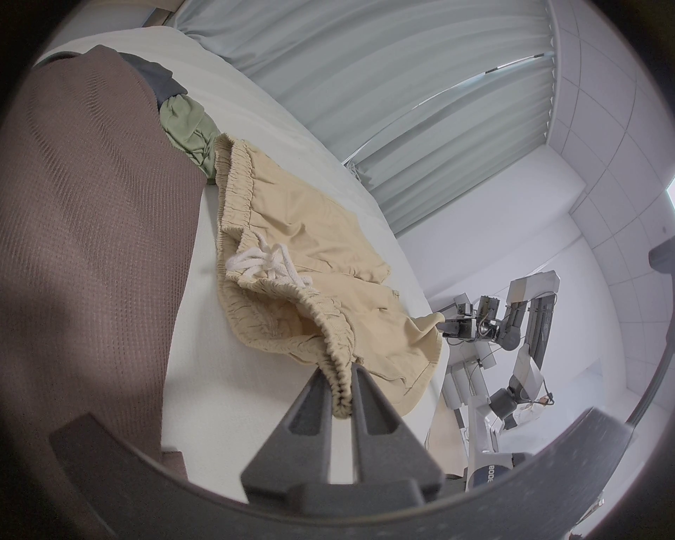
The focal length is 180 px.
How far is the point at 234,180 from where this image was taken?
0.514 ft

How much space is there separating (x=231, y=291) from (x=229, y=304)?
0.035ft

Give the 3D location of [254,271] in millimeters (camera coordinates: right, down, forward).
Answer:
(-67, 1, 139)

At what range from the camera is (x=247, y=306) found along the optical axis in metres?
0.131

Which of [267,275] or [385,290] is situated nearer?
[267,275]

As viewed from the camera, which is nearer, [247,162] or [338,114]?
[247,162]

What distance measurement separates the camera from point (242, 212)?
162 mm

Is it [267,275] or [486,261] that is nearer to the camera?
[267,275]

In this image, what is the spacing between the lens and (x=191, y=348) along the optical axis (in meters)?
0.095

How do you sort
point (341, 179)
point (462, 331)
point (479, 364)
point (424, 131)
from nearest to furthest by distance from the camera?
1. point (462, 331)
2. point (341, 179)
3. point (424, 131)
4. point (479, 364)

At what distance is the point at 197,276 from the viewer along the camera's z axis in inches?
4.80

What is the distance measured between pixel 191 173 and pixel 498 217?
2644mm

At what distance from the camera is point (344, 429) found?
0.152 meters

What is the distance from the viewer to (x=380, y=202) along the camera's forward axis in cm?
177.7

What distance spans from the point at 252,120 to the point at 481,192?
249.9cm

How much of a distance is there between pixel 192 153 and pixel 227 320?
180 mm

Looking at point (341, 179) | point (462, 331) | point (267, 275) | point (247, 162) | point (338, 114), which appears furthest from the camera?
point (338, 114)

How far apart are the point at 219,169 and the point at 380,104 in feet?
4.192

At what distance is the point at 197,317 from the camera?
10.9 centimetres

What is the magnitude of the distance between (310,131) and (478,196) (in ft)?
6.737

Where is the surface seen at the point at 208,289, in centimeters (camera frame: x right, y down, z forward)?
(-10.2, 1.5, 12.6)

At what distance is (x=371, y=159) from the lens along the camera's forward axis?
4.309 feet

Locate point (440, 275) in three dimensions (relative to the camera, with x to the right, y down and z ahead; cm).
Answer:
(127.4, 6.5, 206.6)
